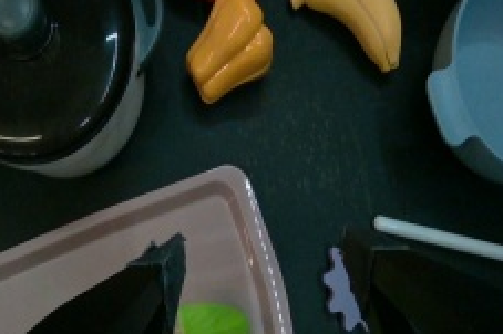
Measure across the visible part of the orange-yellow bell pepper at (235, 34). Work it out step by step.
Actual span ≈ 6.3 cm
Endpoints: (187, 61), (263, 20)
Span in the image = √((263 - 187)² + (61 - 20)²) = 86 px
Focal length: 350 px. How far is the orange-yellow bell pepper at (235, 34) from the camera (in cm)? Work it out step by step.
Depth = focal length × actual span / span in the image = 350 × 6.3 / 86 = 25.6 cm
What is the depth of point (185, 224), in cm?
26.3
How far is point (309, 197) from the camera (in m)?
0.278
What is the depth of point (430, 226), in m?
0.285
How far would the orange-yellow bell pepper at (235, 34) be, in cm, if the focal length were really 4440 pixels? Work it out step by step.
Depth = focal length × actual span / span in the image = 4440 × 6.3 / 86 = 325.3 cm
